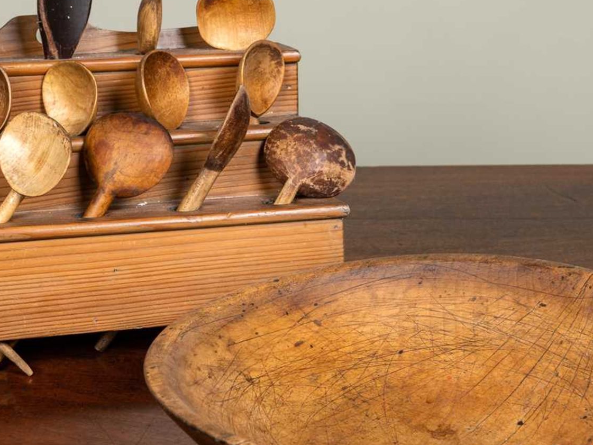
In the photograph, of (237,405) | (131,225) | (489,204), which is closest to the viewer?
(237,405)

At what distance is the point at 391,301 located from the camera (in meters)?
0.89

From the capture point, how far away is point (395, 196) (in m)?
1.42

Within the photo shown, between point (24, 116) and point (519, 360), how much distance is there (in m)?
0.44

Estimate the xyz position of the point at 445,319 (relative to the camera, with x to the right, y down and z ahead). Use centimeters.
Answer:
(12, 8, 88)

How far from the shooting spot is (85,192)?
36.7 inches

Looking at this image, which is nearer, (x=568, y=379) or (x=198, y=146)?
(x=568, y=379)

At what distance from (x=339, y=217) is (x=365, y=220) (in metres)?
0.35

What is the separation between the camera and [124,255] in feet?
2.91

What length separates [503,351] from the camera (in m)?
0.85

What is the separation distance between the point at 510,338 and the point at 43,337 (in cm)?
40

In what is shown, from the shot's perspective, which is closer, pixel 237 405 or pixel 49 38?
pixel 237 405

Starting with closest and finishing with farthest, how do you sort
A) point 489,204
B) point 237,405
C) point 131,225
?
point 237,405, point 131,225, point 489,204

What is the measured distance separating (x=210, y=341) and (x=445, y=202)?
670 millimetres

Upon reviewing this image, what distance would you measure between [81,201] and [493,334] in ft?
1.21

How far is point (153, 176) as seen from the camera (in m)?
0.90

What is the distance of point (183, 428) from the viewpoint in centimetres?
61

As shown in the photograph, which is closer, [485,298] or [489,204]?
[485,298]

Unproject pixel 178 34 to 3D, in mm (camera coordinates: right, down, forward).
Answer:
(-116, -184, 1052)

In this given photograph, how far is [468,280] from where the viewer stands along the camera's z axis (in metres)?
0.90

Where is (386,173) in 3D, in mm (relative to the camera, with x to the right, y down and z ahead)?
(129, -69, 1535)

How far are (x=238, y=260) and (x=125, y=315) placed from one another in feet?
0.36

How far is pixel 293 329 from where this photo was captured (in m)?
0.84
